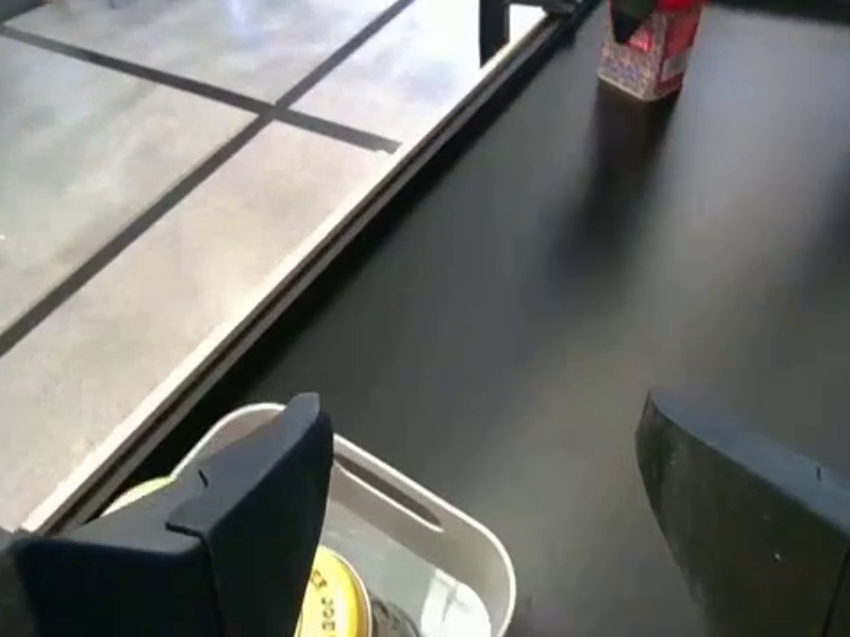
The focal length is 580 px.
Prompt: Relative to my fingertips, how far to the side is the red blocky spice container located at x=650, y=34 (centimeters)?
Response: right 16.1 cm

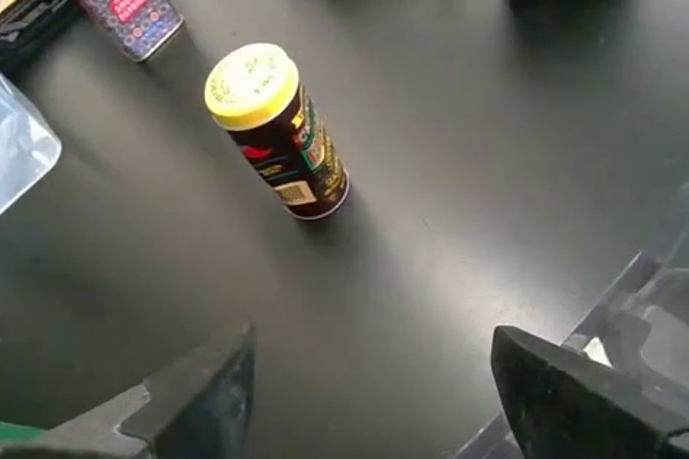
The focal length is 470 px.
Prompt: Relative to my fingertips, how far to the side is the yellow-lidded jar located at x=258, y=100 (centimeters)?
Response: left 4.9 cm

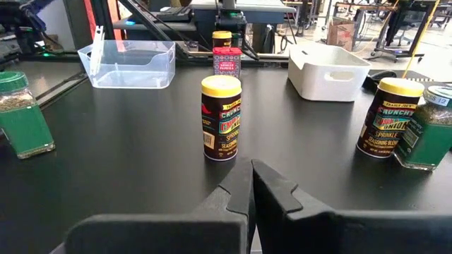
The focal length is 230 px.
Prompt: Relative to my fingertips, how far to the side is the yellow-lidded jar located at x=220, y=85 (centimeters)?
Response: left 2.2 cm

